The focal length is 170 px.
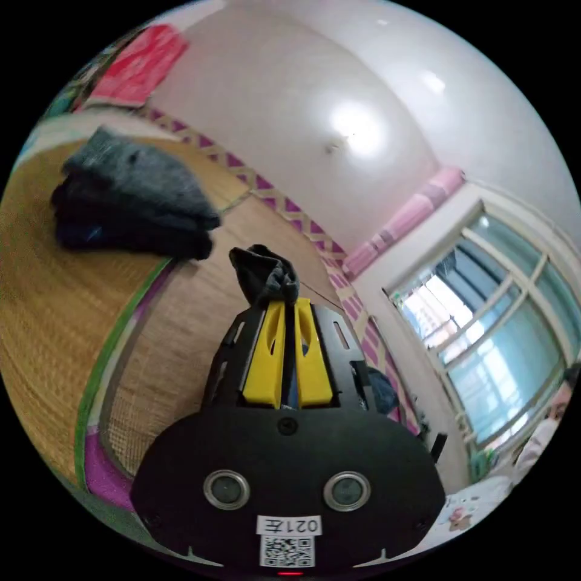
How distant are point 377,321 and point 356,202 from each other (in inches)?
51.20

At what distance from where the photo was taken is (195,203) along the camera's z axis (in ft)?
0.978

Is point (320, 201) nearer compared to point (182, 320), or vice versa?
point (182, 320)

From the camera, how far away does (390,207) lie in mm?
1675

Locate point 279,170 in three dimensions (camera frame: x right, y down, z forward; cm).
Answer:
(-13.7, -124.9, 141.5)

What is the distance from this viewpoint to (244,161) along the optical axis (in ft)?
4.308

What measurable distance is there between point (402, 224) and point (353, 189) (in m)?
0.656

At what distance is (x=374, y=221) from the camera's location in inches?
70.43

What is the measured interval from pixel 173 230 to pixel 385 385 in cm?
98.7

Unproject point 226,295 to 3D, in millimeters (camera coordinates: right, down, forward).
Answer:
(-171, -3, 414)

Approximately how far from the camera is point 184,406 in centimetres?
19.4

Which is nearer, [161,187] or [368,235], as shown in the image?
[161,187]

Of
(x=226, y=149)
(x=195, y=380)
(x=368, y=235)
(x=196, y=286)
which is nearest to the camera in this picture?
(x=195, y=380)

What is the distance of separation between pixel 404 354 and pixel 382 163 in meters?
1.926

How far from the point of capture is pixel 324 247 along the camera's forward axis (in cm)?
199.9

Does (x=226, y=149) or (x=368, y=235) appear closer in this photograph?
(x=226, y=149)

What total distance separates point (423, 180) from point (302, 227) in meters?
1.686

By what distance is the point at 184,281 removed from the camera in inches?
13.33

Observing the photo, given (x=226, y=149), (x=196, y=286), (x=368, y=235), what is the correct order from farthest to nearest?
(x=368, y=235) > (x=226, y=149) > (x=196, y=286)

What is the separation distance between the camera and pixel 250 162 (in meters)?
1.330

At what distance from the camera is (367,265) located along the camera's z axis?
6.067ft

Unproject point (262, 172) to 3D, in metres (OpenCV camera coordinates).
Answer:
(-0.311, -1.229, 1.406)

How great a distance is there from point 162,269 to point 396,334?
1.602 meters
